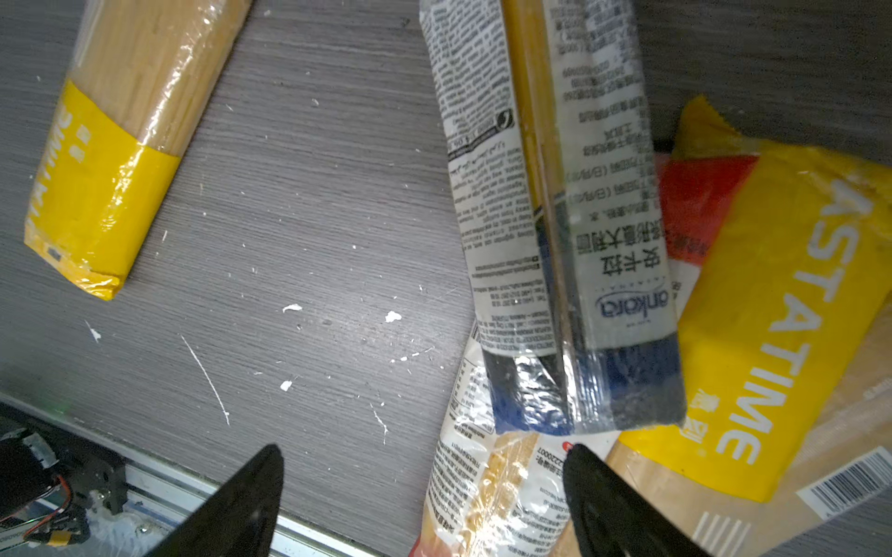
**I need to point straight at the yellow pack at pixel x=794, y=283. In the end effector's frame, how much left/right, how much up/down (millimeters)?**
right 149 mm, up 30 mm

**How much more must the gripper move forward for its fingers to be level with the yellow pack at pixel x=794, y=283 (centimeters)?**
4.8 cm

